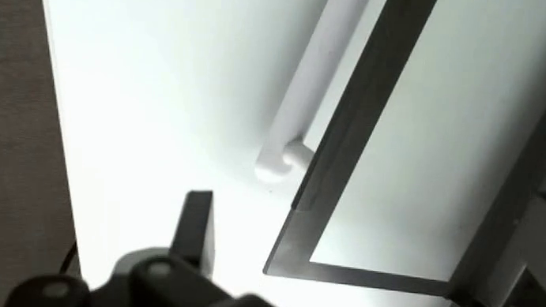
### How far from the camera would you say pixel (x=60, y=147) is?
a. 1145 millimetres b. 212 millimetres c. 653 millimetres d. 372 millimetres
a.

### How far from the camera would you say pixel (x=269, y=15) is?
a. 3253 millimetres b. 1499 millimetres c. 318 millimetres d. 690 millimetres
c.

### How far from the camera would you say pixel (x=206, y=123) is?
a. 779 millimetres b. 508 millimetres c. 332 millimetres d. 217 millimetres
c.

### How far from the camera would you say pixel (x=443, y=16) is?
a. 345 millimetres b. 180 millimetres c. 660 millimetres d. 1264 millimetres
a.

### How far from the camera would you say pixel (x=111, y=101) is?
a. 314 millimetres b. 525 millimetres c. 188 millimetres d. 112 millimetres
a.

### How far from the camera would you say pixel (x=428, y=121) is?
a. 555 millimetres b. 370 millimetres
b.

